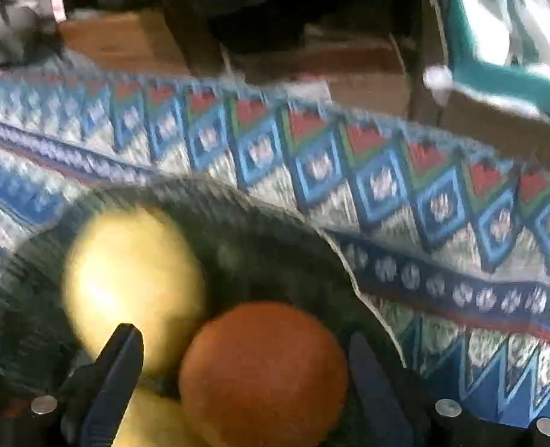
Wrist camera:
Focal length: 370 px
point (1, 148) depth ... 11 inches
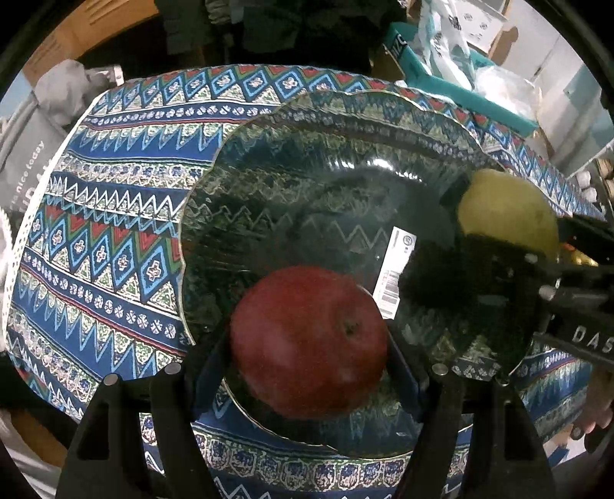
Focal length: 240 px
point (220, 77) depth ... 7 inches
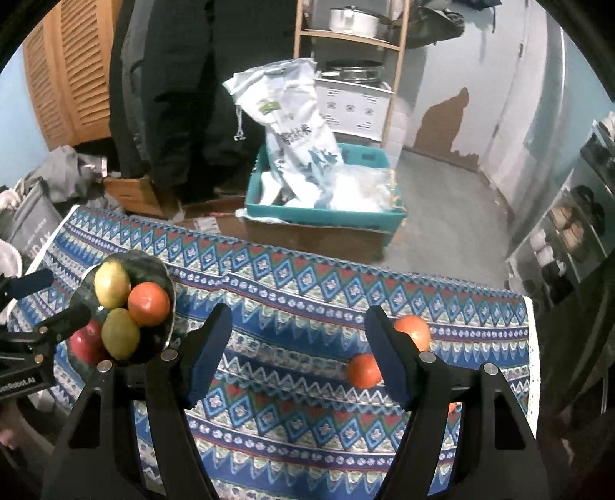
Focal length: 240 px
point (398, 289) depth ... 13 inches
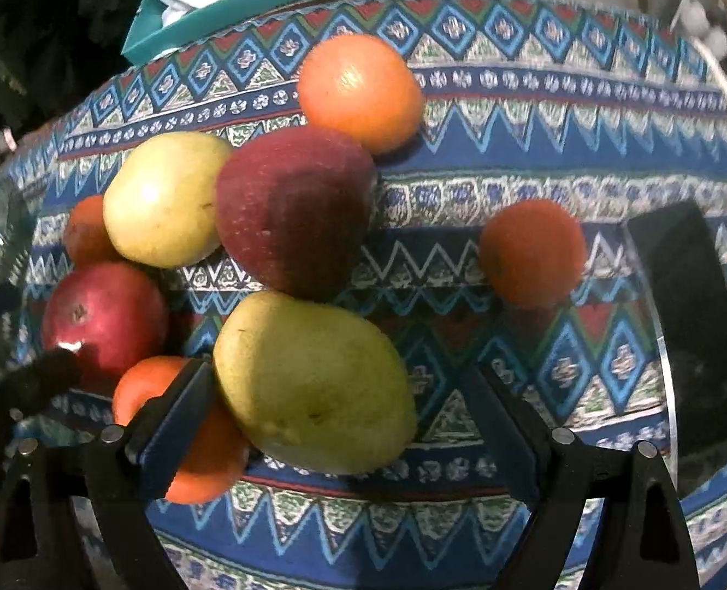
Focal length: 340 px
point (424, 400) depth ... 6 inches
